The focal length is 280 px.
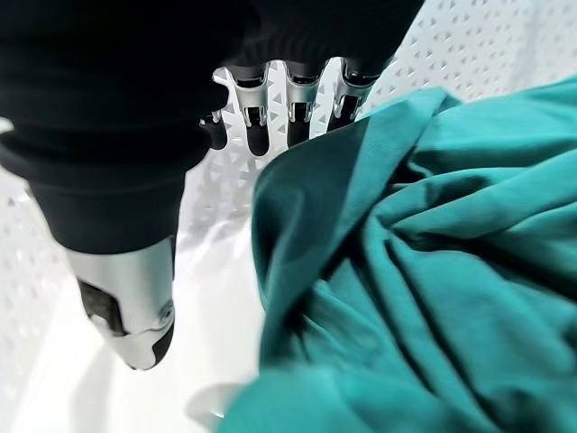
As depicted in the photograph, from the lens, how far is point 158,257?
6.3 cm

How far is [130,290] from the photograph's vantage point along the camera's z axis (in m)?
0.06

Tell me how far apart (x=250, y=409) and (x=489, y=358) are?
0.242 feet

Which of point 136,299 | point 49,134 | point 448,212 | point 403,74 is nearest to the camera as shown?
point 49,134

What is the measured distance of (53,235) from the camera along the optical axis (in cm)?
5.5

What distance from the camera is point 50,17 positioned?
0.03 m

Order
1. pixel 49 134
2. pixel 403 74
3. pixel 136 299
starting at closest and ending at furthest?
1. pixel 49 134
2. pixel 136 299
3. pixel 403 74

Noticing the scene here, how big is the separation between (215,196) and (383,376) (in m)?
0.22

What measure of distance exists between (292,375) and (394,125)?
0.338ft

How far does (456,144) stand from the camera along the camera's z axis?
0.388 ft

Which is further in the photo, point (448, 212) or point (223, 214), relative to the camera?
point (223, 214)

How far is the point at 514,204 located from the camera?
0.09 metres

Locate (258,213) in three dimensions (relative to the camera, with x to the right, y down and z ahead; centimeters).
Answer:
(-0.6, -0.6, 10.9)

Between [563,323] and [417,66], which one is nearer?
[563,323]

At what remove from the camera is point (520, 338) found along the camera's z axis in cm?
8.3

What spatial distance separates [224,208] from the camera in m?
0.27

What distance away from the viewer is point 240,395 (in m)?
0.10

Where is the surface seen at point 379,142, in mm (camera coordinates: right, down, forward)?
(42, -35, 114)

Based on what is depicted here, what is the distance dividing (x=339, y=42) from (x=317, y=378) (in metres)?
0.09

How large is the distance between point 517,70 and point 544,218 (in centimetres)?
33.3

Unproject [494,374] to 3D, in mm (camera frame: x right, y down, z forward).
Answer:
(64, 42, 83)
